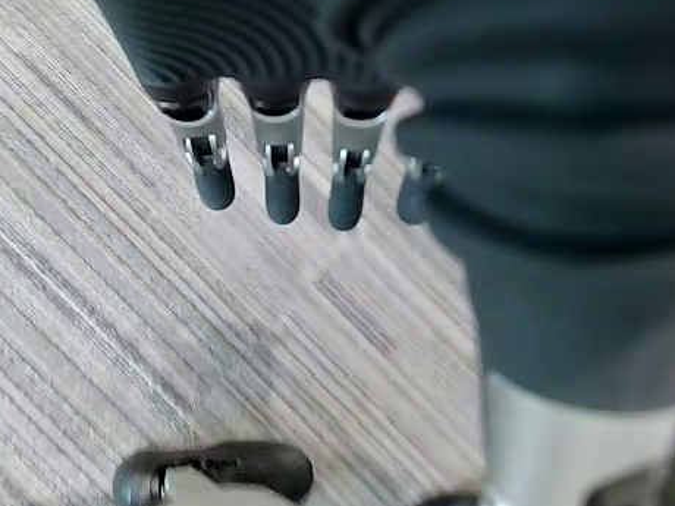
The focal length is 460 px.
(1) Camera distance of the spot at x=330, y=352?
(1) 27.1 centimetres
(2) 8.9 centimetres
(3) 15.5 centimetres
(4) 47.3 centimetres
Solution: (4) 47.3 centimetres
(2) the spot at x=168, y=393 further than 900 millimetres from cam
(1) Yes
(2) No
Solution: (2) No
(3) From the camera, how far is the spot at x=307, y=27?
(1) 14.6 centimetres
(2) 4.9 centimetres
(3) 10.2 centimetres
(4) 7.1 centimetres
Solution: (4) 7.1 centimetres
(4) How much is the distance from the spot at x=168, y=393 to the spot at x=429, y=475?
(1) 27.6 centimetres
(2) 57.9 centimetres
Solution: (1) 27.6 centimetres
